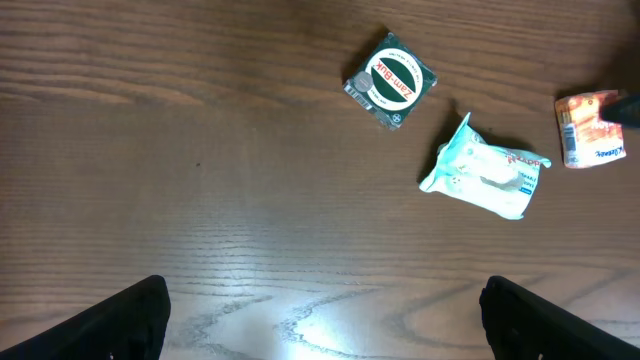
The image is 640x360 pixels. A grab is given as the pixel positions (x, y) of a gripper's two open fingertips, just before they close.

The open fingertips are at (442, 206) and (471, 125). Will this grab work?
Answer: Yes

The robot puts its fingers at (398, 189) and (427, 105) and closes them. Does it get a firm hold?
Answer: No

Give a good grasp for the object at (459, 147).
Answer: [[459, 211], [492, 136]]

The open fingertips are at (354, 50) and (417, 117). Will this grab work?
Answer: Yes

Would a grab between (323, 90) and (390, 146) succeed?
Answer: No

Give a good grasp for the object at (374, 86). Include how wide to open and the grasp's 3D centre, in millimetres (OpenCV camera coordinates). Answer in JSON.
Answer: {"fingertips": [[354, 54], [417, 114]], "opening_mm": 84, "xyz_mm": [62, -93, 316]}

